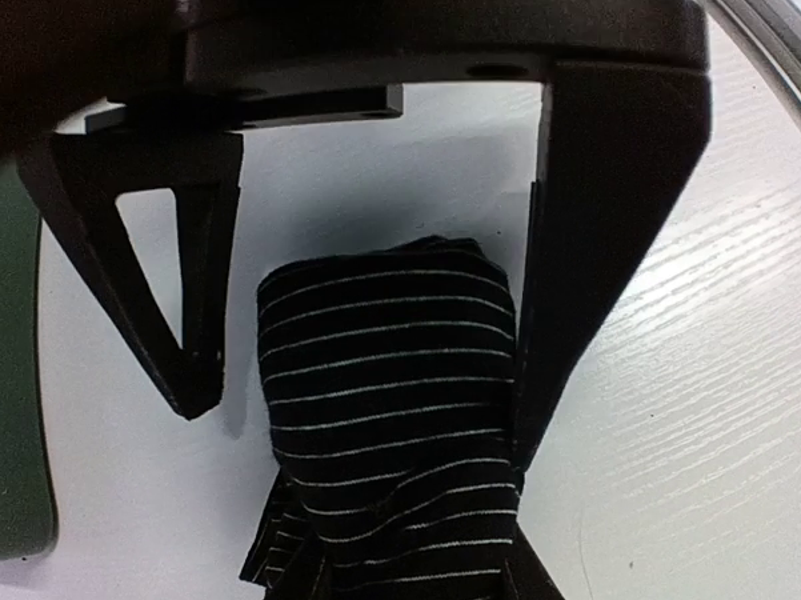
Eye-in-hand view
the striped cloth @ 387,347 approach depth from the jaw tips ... 1 cm
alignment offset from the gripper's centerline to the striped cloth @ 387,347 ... left by 0 cm, up by 4 cm
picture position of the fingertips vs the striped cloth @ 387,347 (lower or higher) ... lower
